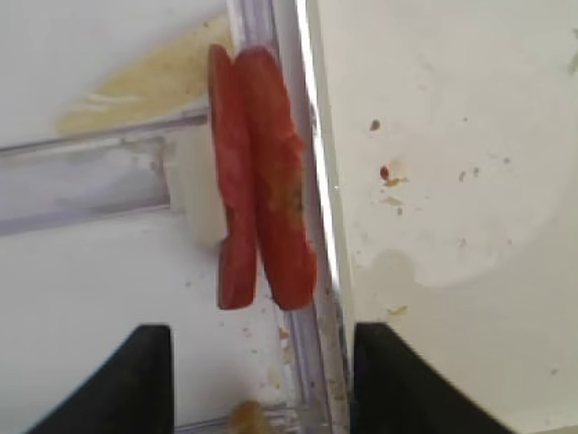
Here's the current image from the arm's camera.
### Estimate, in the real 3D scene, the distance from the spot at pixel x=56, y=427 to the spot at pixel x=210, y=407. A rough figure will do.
9 in

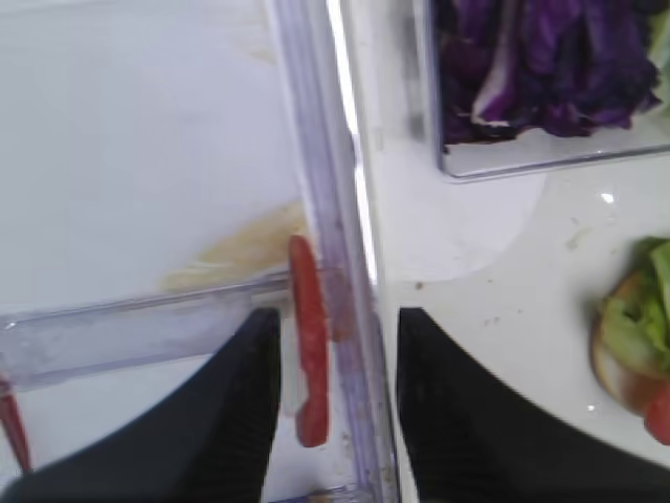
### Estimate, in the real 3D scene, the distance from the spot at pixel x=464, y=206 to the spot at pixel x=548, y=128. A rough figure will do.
2 in

